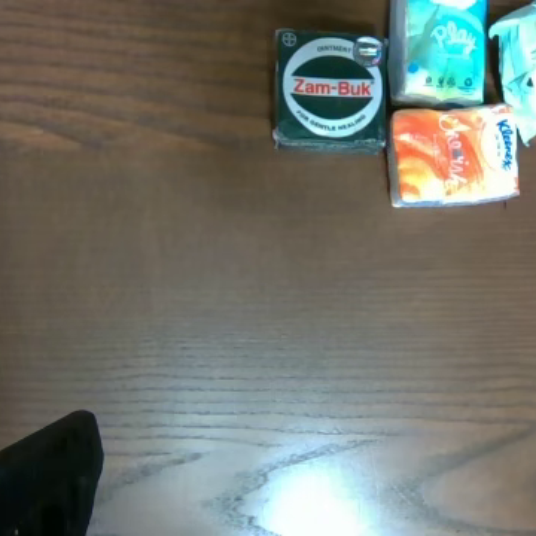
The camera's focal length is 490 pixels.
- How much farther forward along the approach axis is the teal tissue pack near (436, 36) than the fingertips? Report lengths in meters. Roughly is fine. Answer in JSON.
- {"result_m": 0.23}
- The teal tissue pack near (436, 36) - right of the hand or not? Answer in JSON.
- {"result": true}
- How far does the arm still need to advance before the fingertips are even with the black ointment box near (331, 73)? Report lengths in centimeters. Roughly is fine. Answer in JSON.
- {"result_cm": 22}
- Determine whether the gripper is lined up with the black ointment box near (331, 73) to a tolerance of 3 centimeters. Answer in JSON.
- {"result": false}
